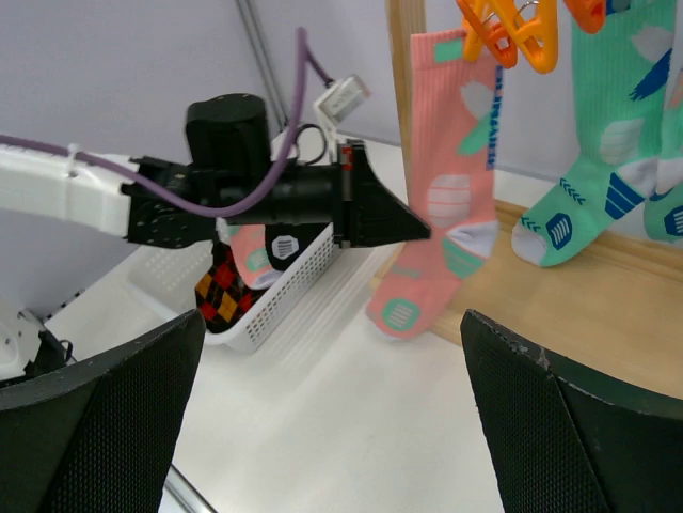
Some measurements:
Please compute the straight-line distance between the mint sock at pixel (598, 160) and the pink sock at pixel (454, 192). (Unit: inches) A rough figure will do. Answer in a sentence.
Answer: The vector from the mint sock at pixel (598, 160) to the pink sock at pixel (454, 192) has a length of 8 inches.
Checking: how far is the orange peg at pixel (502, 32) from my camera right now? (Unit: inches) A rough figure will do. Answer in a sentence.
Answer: From the lens, the orange peg at pixel (502, 32) is about 11 inches away.
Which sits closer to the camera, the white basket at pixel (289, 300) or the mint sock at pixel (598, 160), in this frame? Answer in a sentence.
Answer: Of the two, the white basket at pixel (289, 300) and the mint sock at pixel (598, 160), the one nearest the camera is the mint sock.
